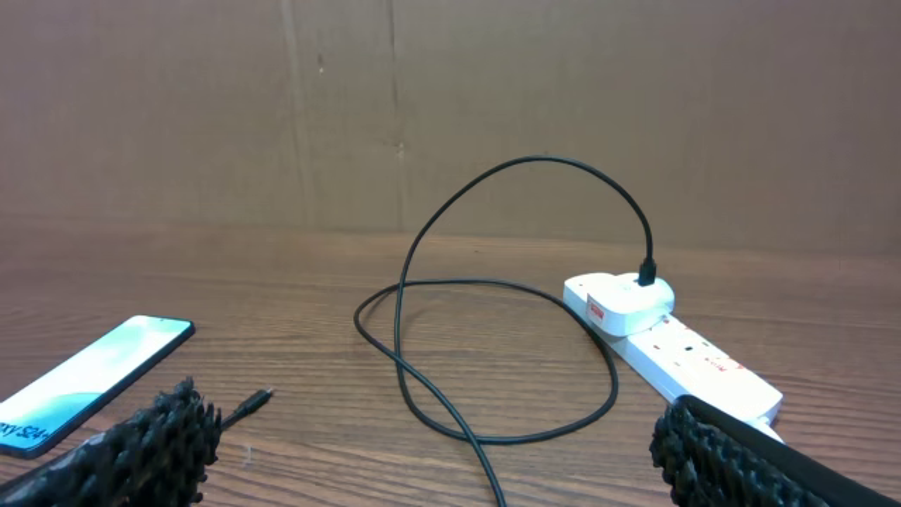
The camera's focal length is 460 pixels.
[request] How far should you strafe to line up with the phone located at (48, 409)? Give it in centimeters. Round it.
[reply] Left: 30 cm
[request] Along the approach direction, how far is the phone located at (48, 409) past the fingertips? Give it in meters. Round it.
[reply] 0.19 m
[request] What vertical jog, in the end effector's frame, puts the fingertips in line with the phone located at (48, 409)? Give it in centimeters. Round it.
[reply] Down: 18 cm
